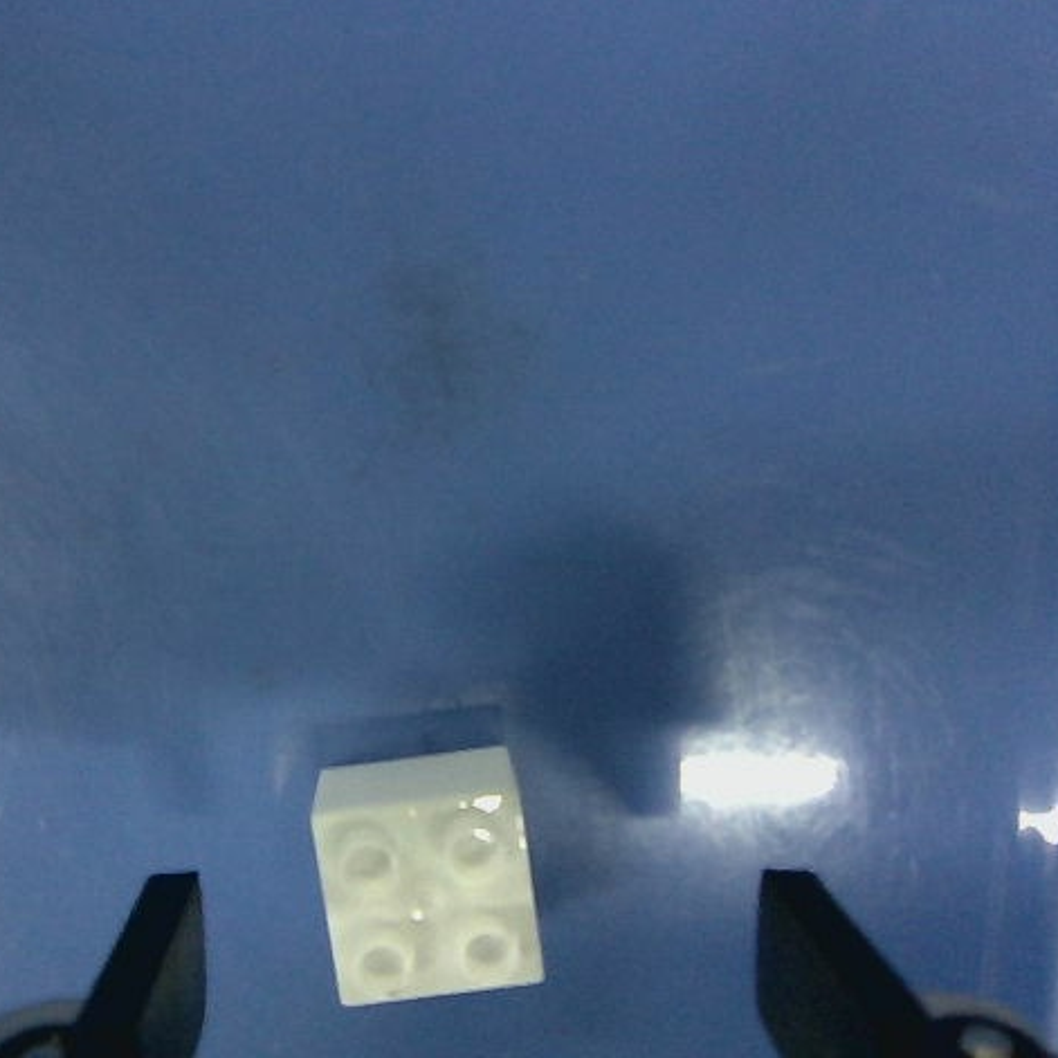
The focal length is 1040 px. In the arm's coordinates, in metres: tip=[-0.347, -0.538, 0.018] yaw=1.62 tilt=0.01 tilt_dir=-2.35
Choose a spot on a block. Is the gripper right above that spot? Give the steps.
Block: at (423, 850)
Going straight down, the gripper lands at: (486, 892)
Gap right in the picture ≈ -0.010 m
Gap up in the picture ≈ 0.007 m
Picture right, in the arm's axes = (cos(yaw), sin(yaw)) = (cos(1.62), sin(1.62)) = (-0.049, 0.999)
Picture up, in the arm's axes = (-sin(yaw), cos(yaw)) = (-0.999, -0.049)
Move = gap right * picture right + gap up * picture up = -0.010 * (-0.049, 0.999) + 0.007 * (-0.999, -0.049) = (-0.007, -0.010) m
Target = tip + move = (-0.347, -0.538) + (-0.007, -0.010) = (-0.354, -0.548) m
Distance to move = sqrt((-0.007)^2 + (-0.010)^2) = 0.012 m
Lined up (within 0.02 m)? 0.012 < 0.02, so yes
